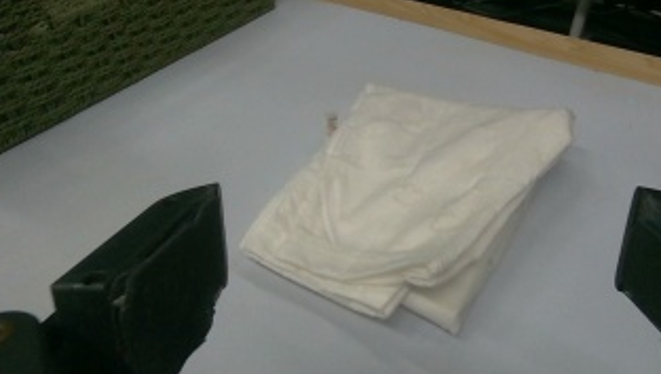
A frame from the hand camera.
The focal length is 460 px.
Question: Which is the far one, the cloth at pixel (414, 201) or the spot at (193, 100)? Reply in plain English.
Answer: Probably the spot at (193, 100).

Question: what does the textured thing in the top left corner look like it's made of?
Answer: Woven material, like wicker

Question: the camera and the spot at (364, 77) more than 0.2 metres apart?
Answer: yep

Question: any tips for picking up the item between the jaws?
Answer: Pinch all the layers together with a gentle grip and lift slowly so it doesn't unfold.

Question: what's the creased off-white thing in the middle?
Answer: A folded cloth

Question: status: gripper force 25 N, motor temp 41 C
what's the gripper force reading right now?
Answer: The gripper force is 25 N.

